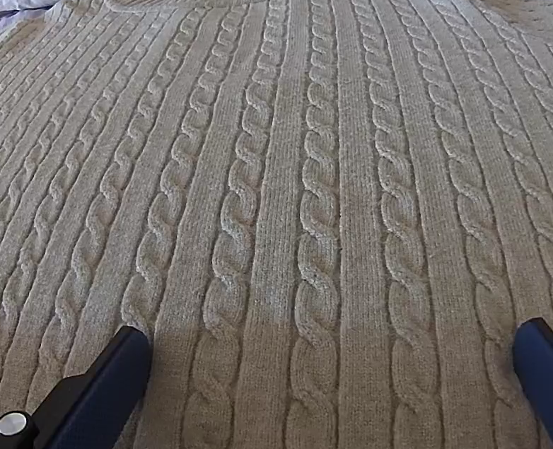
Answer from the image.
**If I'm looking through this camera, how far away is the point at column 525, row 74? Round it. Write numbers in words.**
Twenty centimetres

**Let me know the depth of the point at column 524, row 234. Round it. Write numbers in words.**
Thirteen centimetres

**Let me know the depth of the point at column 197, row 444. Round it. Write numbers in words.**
Ten centimetres

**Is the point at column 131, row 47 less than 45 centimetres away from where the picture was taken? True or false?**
True

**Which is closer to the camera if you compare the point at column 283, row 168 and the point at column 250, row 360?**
The point at column 250, row 360

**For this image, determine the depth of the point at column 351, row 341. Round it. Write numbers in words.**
Twelve centimetres

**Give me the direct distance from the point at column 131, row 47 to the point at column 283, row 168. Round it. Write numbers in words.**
Seventeen centimetres

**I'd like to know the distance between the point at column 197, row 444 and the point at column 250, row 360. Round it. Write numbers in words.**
Three centimetres

